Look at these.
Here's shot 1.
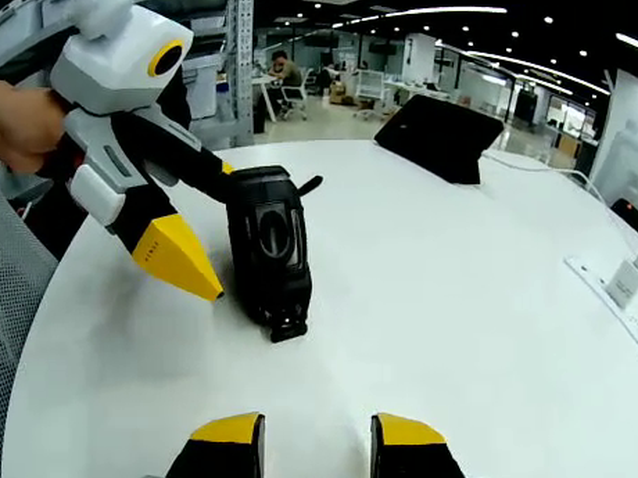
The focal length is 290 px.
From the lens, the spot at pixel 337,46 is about 514.9 centimetres away.
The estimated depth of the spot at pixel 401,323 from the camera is 19.5 centimetres.
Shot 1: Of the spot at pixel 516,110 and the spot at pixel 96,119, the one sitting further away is the spot at pixel 516,110.
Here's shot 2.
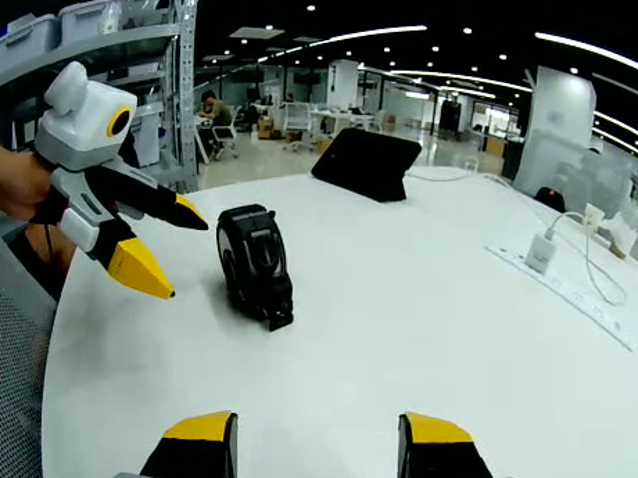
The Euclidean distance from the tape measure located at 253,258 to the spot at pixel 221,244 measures 5.5 centimetres.
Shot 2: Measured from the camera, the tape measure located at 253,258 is 23.2 centimetres away.
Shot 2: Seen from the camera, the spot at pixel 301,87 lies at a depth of 571.3 centimetres.
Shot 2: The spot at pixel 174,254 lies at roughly 34.8 centimetres from the camera.
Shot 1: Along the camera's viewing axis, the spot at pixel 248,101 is 88.0 centimetres out.
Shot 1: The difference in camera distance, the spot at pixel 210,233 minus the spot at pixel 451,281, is 4.5 centimetres.
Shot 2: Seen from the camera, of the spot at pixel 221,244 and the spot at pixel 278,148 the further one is the spot at pixel 278,148.
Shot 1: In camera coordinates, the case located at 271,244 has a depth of 16.3 centimetres.
